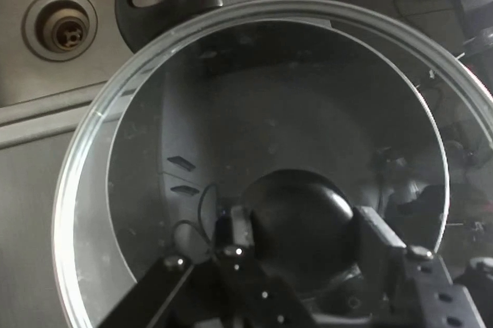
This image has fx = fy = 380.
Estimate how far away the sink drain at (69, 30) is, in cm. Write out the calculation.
Physical size ≈ 11.5 cm
Edge pixels: (23, 30), (96, 30)
Size in pixels = 96 - 23 = 73 px
Distance from the camera = focal length × physical size / size in pixels = 380 × 11.5 / 73 = 59.9 cm
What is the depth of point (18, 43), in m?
0.598
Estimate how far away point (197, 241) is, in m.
0.224
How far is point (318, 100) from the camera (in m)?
0.232
